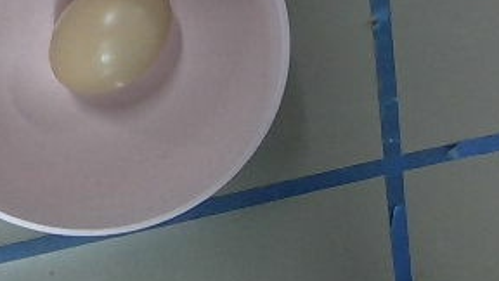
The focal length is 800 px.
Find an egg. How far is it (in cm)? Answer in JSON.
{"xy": [111, 30], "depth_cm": 32.8}
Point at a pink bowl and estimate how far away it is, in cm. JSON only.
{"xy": [58, 162], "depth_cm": 35.3}
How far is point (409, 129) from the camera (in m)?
0.416
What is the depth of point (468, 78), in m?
0.412
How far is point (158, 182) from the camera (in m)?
0.340
